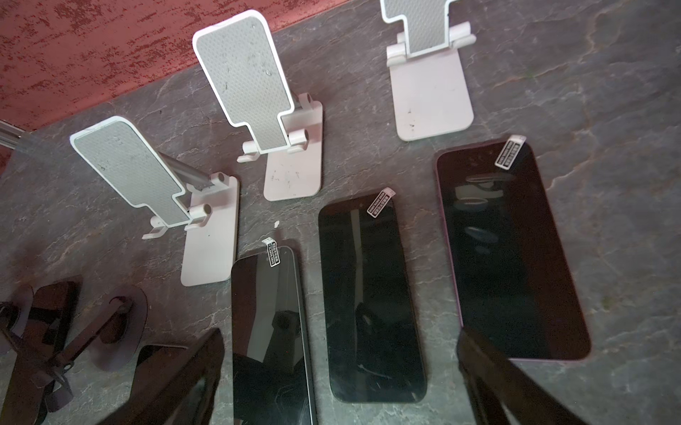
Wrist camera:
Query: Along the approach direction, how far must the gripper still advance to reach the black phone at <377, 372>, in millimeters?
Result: ~43mm
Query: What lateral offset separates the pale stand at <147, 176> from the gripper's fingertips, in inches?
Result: left: 6.1in
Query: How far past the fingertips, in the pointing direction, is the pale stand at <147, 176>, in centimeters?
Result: ~13.0cm
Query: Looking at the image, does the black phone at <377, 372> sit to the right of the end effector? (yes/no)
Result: yes
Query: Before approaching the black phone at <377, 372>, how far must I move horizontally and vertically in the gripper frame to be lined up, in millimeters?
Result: right: 31mm, down: 93mm
